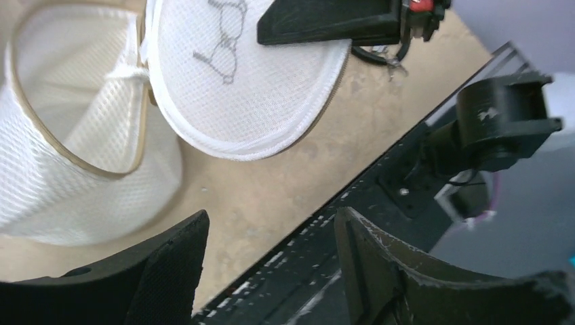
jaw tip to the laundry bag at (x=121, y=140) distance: 16.8 cm
